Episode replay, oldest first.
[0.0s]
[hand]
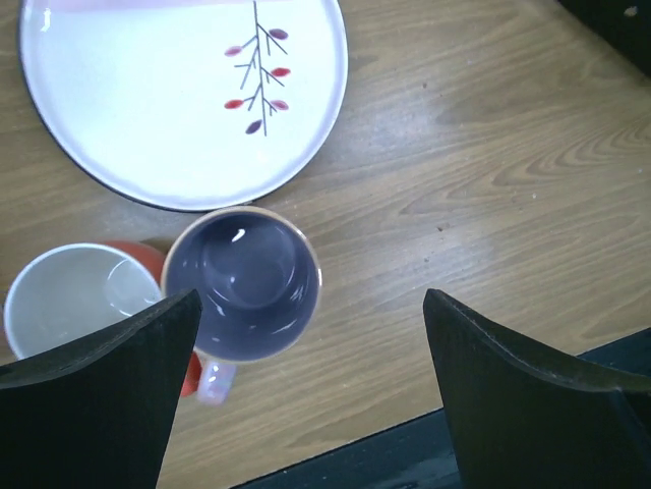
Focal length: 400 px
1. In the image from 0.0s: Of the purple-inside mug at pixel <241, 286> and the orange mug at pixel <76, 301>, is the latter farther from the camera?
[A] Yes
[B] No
B
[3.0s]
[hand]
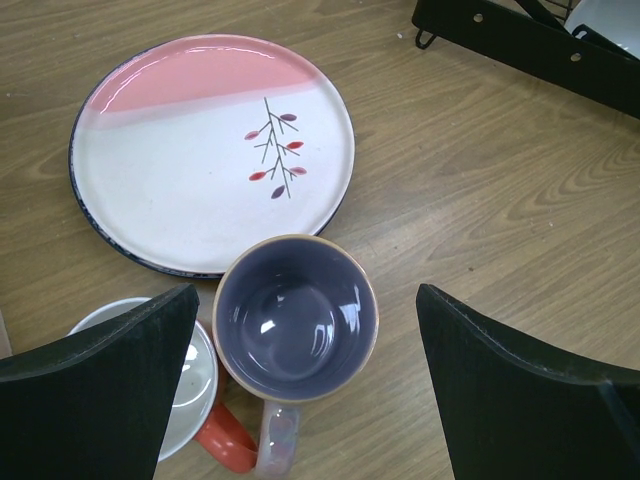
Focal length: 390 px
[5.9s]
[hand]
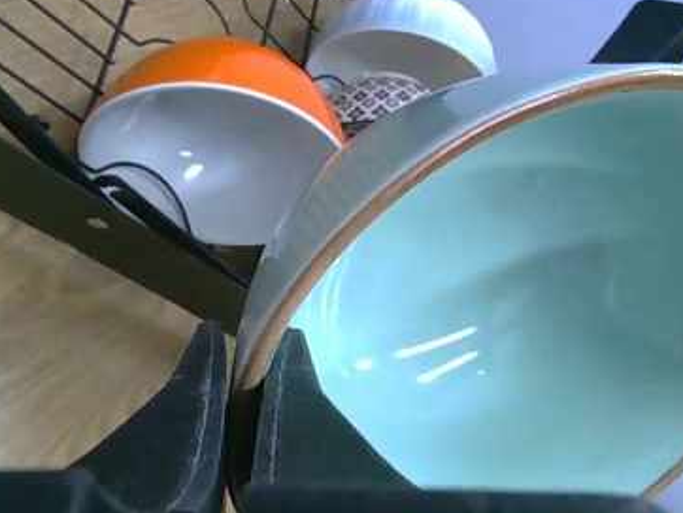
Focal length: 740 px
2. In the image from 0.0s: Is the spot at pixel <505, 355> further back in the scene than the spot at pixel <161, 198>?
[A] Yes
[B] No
B
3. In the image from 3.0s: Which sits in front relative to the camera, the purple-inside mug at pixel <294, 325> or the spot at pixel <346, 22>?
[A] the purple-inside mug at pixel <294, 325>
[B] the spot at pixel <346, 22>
A
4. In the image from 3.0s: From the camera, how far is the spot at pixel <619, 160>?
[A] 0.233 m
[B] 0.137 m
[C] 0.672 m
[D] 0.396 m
D
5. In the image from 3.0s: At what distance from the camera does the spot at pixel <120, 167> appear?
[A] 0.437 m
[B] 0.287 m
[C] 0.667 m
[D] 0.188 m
B
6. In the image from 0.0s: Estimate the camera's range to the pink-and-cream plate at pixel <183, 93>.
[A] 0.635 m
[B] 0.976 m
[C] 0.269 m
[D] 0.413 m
C
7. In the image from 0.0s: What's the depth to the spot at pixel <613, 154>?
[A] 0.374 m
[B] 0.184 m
A
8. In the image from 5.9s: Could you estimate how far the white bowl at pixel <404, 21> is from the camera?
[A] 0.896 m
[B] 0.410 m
B
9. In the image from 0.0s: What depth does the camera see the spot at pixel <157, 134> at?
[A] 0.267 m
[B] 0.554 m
A
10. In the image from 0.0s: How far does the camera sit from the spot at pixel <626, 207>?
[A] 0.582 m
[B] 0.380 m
B
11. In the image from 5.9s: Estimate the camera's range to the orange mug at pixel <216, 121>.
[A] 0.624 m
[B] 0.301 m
B
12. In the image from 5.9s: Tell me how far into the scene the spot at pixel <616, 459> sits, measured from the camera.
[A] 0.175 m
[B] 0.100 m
A
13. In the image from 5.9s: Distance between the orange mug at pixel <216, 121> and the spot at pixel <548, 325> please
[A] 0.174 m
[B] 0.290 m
A
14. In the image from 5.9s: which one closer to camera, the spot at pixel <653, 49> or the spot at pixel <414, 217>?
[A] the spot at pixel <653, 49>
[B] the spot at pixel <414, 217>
B
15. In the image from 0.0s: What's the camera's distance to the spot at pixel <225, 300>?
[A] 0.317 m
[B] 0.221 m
A
